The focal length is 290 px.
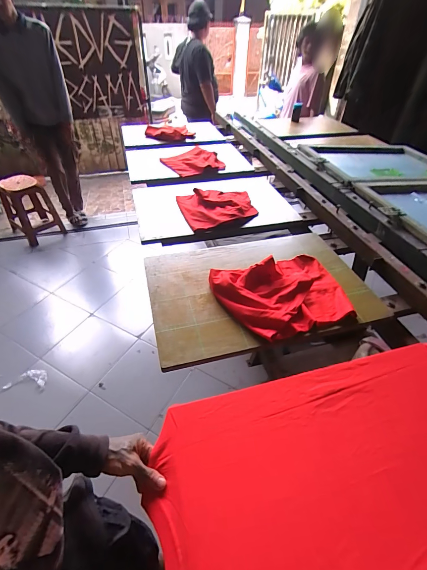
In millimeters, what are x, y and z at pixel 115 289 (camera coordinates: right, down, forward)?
(-661, 28, 1968)

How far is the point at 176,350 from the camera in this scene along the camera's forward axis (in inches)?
25.63

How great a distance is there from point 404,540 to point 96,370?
1.443 metres

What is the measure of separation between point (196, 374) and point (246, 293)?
99.3 centimetres

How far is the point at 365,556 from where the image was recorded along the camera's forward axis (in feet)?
1.343

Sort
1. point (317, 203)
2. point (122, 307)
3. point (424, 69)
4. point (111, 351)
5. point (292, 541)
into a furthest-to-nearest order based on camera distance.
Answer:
point (424, 69) > point (122, 307) > point (111, 351) > point (317, 203) > point (292, 541)

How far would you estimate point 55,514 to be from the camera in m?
0.297

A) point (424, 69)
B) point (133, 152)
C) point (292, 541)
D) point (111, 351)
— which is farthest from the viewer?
point (424, 69)

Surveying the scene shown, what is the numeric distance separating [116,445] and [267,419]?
0.271 m

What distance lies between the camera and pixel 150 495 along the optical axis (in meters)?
0.466

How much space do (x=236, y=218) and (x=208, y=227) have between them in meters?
0.109

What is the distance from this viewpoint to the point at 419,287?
76.4 centimetres

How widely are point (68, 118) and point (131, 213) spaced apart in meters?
0.774

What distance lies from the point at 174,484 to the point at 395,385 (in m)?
0.468

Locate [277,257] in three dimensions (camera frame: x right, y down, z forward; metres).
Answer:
(0.199, -0.085, 0.903)

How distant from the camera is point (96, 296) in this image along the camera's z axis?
1.940 m

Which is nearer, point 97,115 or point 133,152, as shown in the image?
point 133,152

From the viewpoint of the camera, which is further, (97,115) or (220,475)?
(97,115)

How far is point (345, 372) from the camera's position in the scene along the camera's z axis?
611mm

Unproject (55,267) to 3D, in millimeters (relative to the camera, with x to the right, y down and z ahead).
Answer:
(-1099, -122, 2030)

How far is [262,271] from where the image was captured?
31.30 inches

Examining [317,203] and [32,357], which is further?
[32,357]

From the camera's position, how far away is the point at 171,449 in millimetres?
509
